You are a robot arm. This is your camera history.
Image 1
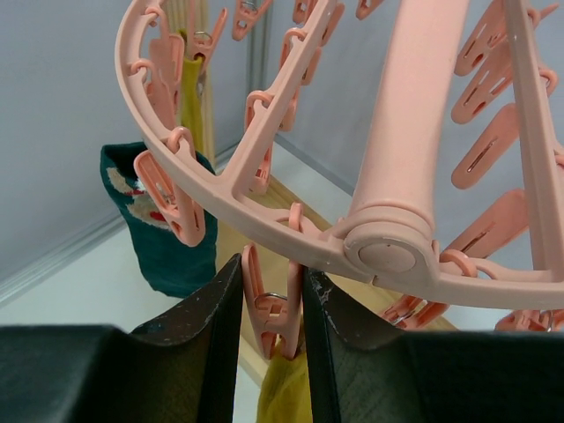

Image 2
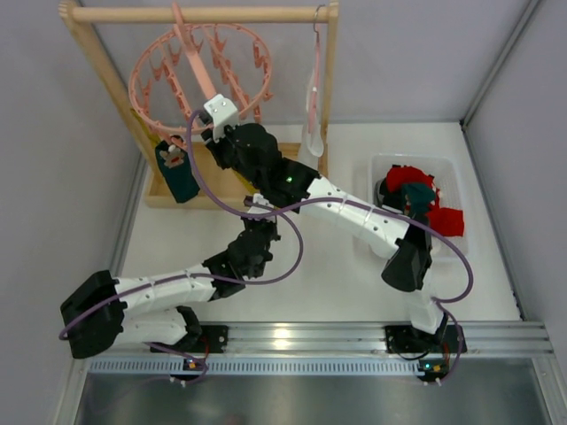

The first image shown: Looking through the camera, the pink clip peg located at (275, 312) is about 141 millimetres away.
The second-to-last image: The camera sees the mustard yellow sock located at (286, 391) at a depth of 149 millimetres.
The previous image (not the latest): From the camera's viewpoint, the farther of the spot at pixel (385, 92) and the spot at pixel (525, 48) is the spot at pixel (525, 48).
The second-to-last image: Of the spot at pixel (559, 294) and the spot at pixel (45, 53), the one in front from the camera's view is the spot at pixel (559, 294).
